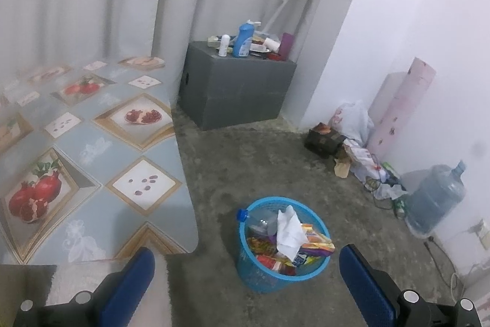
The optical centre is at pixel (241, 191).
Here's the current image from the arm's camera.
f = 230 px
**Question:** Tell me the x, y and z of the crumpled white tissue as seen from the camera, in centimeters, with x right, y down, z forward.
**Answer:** [8.9, 9.1, 47.3]

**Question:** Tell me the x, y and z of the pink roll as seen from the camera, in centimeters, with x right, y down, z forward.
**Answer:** [91.9, -47.6, 108.4]

